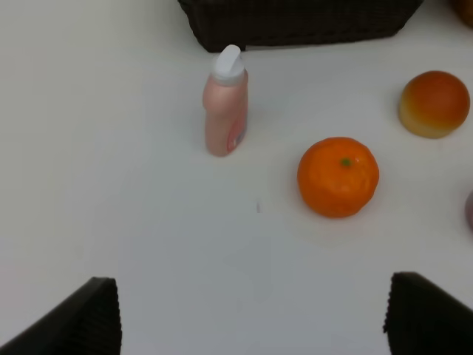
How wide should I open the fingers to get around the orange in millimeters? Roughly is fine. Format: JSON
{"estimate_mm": 70}
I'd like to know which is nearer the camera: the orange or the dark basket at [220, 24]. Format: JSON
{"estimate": "orange"}
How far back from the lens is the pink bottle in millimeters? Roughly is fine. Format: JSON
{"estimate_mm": 375}
